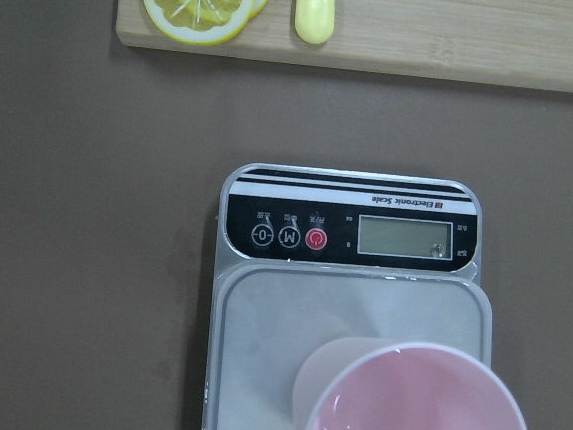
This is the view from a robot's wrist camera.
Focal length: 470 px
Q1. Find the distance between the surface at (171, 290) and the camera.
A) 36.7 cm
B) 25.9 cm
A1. B)

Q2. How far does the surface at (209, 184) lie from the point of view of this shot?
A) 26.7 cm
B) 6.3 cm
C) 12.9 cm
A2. A)

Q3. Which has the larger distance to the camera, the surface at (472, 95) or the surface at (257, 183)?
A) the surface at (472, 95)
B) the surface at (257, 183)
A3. A)

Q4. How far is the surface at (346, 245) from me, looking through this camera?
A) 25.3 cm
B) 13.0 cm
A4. A)

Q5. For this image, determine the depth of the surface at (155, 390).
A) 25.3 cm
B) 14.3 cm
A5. A)

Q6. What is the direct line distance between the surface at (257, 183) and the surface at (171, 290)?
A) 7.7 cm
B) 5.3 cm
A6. A)

